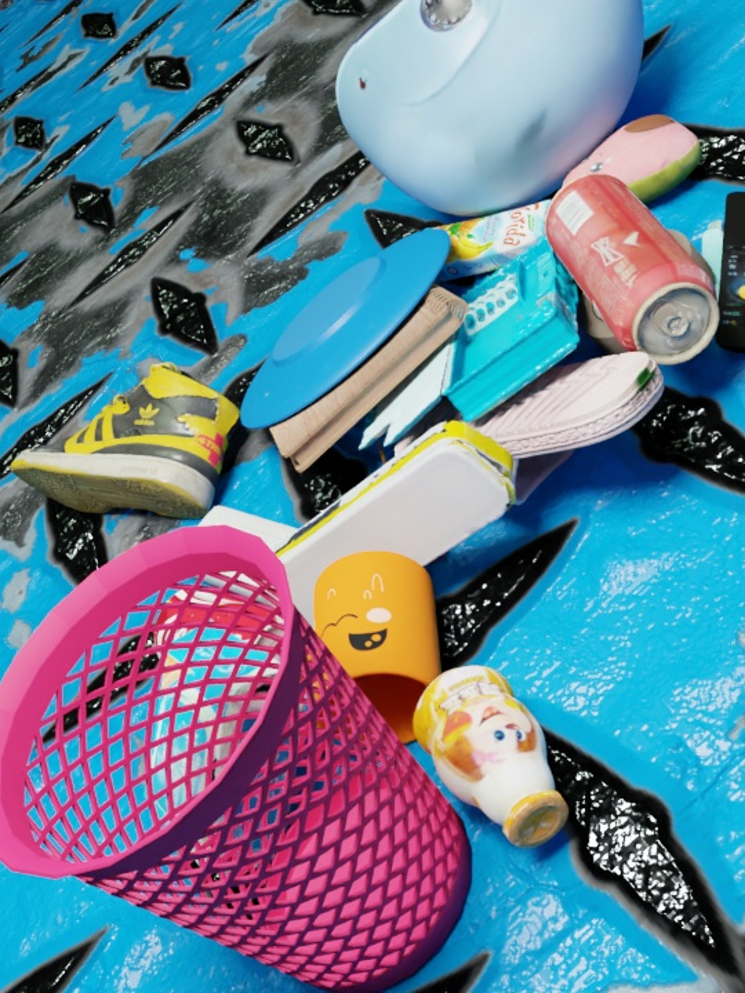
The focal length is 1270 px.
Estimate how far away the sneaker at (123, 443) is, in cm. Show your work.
Edges: (10, 465), (222, 465)
True span across the line of sight ~ 18.3 cm
Span in pixels = 222 - 10 = 212 px
Depth = focal length * true span / span in pixels = 1270 * 18.3 / 212 = 109.6 cm
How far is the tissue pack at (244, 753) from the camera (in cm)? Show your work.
Edges: (301, 619), (142, 865)
True span across the line of sight ~ 18.1 cm
Span in pixels = sqrt((301 - 142)**2 + (865 - 619)**2) = 293 px
Depth = focal length * true span / span in pixels = 1270 * 18.1 / 293 = 78.5 cm
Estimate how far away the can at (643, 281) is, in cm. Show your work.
Edges: (561, 189), (703, 349)
True span across the line of sight ~ 14.1 cm
Span in pixels = sqrt((703 - 561)**2 + (349 - 189)**2) = 214 px
Depth = focal length * true span / span in pixels = 1270 * 14.1 / 214 = 83.7 cm
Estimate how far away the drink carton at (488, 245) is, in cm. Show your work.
Edges: (440, 277), (549, 200)
True span across the line of sight ~ 10.9 cm
Span in pixels = sqrt((549 - 440)**2 + (277 - 200)**2) = 133 px
Depth = focal length * true span / span in pixels = 1270 * 10.9 / 133 = 104.1 cm
